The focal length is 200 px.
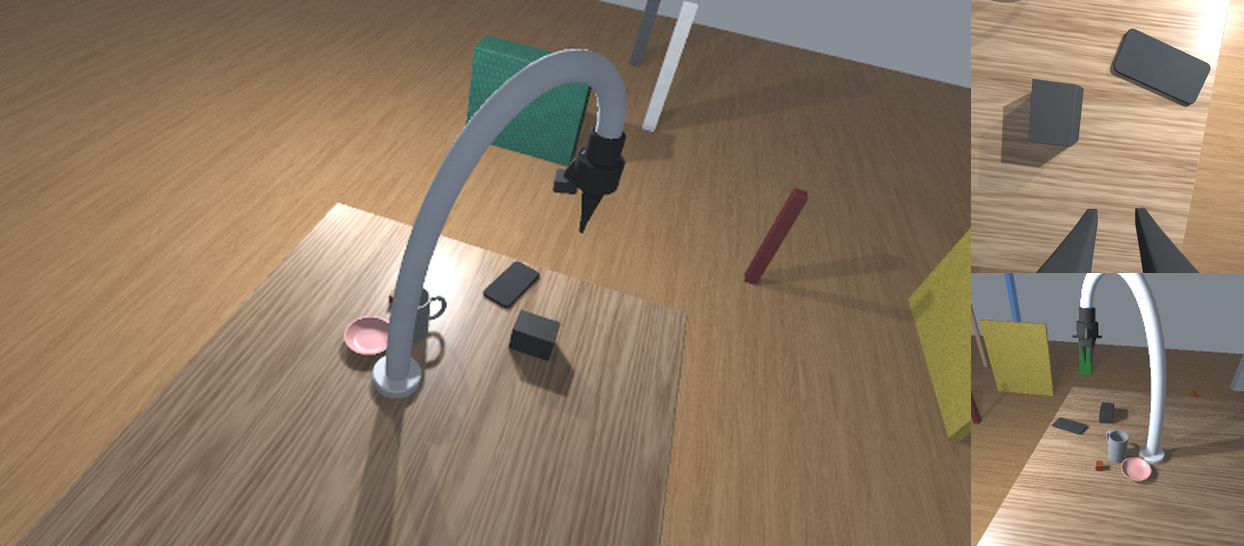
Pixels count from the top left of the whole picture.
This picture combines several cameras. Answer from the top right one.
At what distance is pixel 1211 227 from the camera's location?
107.6 centimetres

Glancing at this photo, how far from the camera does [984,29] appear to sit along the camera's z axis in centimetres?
31.6

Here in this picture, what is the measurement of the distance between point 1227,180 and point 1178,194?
0.877m

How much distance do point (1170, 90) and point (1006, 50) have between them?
26.5 centimetres

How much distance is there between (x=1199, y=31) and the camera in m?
0.301

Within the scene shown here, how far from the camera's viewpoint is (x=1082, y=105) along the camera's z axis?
326 millimetres

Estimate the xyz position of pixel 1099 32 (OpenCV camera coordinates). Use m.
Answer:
(-0.011, -0.161, 0.308)

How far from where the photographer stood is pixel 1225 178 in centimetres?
103.2

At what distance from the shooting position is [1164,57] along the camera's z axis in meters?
0.301

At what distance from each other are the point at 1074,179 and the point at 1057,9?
0.270 m

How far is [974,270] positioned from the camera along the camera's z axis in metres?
1.174

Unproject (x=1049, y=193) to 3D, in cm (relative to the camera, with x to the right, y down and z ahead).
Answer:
(-10.0, 10.0, 35.0)

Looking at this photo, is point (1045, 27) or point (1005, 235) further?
point (1005, 235)

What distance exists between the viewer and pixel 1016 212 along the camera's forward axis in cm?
35.8

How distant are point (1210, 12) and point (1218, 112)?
804 mm

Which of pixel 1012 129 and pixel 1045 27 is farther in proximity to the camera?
pixel 1012 129
